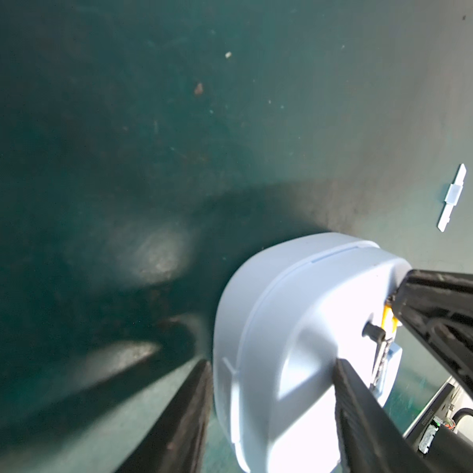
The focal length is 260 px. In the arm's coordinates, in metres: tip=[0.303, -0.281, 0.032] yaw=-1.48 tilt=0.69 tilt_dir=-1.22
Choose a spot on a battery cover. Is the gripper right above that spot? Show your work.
Battery cover: at (452, 196)
Where the gripper would land: (272, 378)
Gap right in the picture ≈ 0.216 m
Gap up in the picture ≈ 0.033 m
Picture right, in the arm's axes = (cos(yaw), sin(yaw)) = (cos(-1.48), sin(-1.48)) = (0.091, -0.996)
Picture up, in the arm's axes = (-sin(yaw), cos(yaw)) = (0.996, 0.091)
Move = gap right × picture right + gap up × picture up = 0.216 × (0.091, -0.996) + 0.033 × (0.996, 0.091) = (0.053, -0.212) m
New position = tip + move = (0.303, -0.281) + (0.053, -0.212) = (0.356, -0.493) m
Distance to move = √(0.053² + (-0.212)²) = 0.219 m
Lined up (within 0.02 m)? 0.219 ≥ 0.02, so no
